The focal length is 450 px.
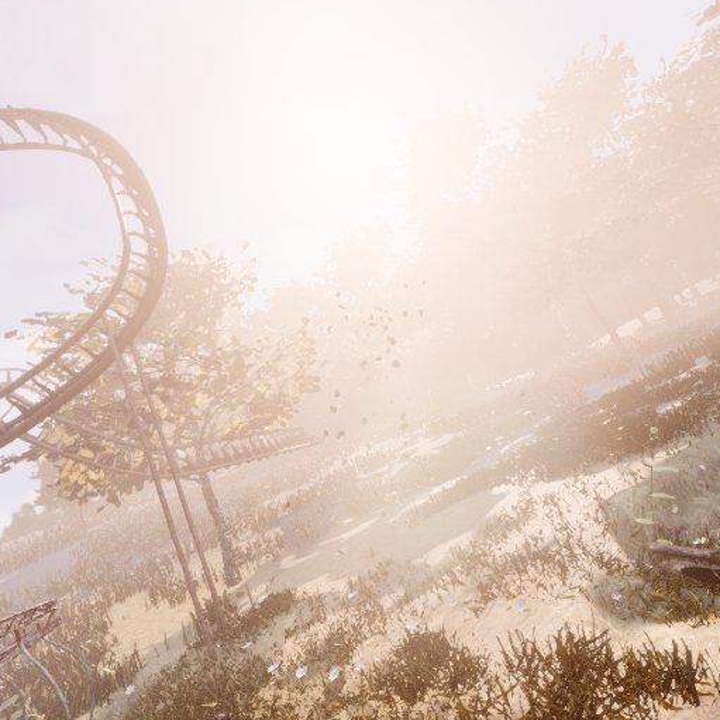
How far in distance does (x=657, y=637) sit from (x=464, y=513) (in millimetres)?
10633

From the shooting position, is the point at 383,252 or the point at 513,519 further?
the point at 383,252

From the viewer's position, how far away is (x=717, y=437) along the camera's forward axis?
10026mm

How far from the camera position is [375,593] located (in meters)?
14.5

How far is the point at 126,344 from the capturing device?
691 inches

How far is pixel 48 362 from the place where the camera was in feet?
53.0

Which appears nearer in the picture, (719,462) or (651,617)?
(651,617)

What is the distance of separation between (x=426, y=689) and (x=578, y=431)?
49.6 feet

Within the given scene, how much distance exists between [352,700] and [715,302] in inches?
2888

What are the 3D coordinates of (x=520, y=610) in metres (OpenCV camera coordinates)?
(3.02, 4.61, 8.57)

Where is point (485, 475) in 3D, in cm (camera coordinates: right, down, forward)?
(589, 525, 2099)

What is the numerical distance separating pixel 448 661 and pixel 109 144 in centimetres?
2140

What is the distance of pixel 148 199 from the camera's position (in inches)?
721

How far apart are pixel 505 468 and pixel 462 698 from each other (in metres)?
14.3

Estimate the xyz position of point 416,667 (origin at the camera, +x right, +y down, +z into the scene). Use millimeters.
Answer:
(1049, 5413, 8450)

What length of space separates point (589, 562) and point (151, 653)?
2061 centimetres

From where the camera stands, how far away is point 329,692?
9.77 metres

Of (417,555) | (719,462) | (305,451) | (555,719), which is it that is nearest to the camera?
(555,719)

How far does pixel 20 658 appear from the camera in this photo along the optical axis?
2671 centimetres

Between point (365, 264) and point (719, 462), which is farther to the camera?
point (365, 264)

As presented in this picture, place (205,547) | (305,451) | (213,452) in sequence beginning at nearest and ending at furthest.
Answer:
(213,452), (205,547), (305,451)

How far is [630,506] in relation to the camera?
9522mm

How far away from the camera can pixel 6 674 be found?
24427mm
